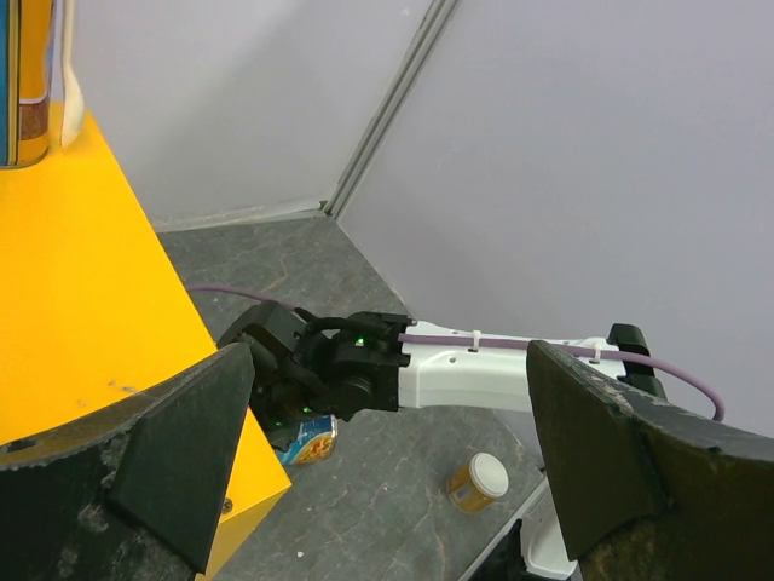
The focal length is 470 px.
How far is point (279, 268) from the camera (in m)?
0.885
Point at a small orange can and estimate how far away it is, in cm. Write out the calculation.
Pixel: (477, 484)
Edge pixels: (454, 505), (501, 464)
Span in the image = sqrt((501 - 454)^2 + (505 - 464)^2) = 62 px
Physical span: about 9.3 cm
Depth = focal length * physical span / span in the image = 470 * 9.3 / 62 = 70.5 cm
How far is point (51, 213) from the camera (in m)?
0.292
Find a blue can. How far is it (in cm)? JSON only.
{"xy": [316, 441], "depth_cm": 57.7}
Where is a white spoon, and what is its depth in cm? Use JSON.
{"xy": [74, 114], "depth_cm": 30.8}
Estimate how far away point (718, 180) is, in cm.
65.1
